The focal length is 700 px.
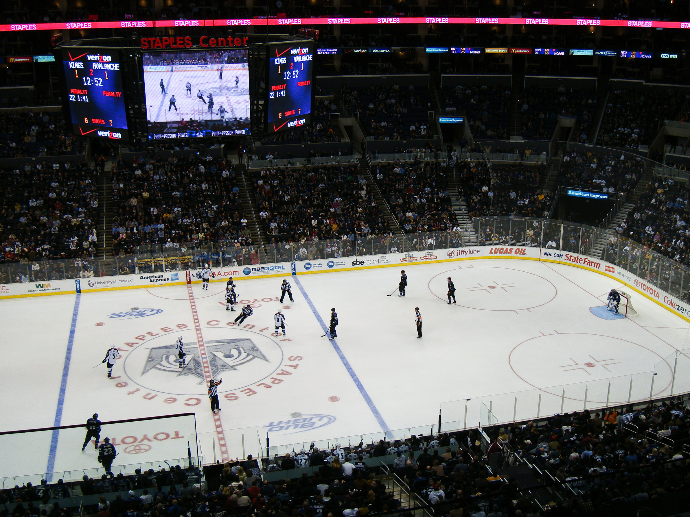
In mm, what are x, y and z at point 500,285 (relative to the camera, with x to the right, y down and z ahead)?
(7114, 1259, 31907)

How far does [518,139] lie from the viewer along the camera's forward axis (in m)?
43.6

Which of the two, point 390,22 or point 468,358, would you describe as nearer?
point 468,358

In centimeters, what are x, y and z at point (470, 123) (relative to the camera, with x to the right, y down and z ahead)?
(818, -878, 4540)

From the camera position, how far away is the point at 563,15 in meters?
45.5

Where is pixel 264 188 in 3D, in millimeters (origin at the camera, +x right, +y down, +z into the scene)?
(-4353, -3787, 37799)

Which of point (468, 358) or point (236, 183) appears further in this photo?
point (236, 183)

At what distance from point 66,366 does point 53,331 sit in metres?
3.65

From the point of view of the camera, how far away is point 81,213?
34.6 metres

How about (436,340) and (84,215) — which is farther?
(84,215)

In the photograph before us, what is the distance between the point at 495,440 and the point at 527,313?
1288 cm

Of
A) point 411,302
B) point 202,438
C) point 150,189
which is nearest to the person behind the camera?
point 202,438

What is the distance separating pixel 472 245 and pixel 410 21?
58.9ft

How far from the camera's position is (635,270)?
30.4 metres

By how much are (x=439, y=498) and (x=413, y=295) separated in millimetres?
17873

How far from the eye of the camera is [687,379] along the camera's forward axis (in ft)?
67.5

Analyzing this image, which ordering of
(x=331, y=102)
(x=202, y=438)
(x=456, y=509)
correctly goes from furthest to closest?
(x=331, y=102) → (x=202, y=438) → (x=456, y=509)

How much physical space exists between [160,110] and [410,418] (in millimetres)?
12771

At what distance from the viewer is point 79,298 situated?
101 feet

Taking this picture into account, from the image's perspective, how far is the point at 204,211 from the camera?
3556 cm

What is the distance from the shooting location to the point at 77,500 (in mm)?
13965

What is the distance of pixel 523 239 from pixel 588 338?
1076cm

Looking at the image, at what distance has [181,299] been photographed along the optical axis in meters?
30.4
